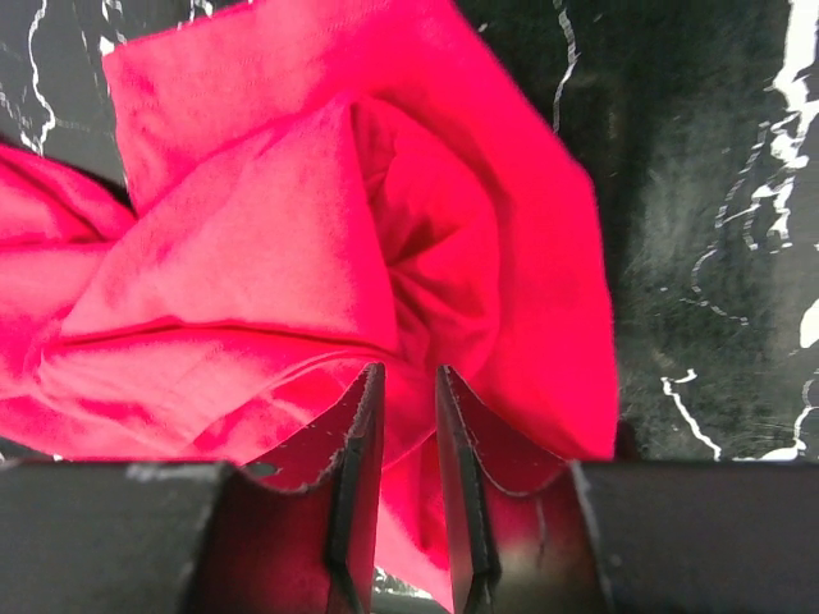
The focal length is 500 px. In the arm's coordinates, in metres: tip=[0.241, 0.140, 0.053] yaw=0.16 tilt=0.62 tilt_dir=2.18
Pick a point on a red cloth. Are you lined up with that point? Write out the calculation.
Red cloth: at (353, 197)
Where the gripper would land if it went straight down: (419, 362)
Offset right in the image ≈ -0.014 m
Offset up in the image ≈ 0.052 m
Image right, in the arm's axes = (cos(yaw), sin(yaw)) = (cos(0.16), sin(0.16)) = (0.987, 0.159)
Image up, in the arm's axes = (-sin(yaw), cos(yaw)) = (-0.159, 0.987)
Move = offset right × image right + offset up × image up = -0.014 × (0.987, 0.159) + 0.052 × (-0.159, 0.987) = (-0.022, 0.049) m
Target = tip + move = (0.241, 0.140) + (-0.022, 0.049) = (0.219, 0.189) m
Distance to move = √((-0.022)² + 0.049²) = 0.054 m
Lined up (within 0.02 m)? 0.054 ≥ 0.02, so no
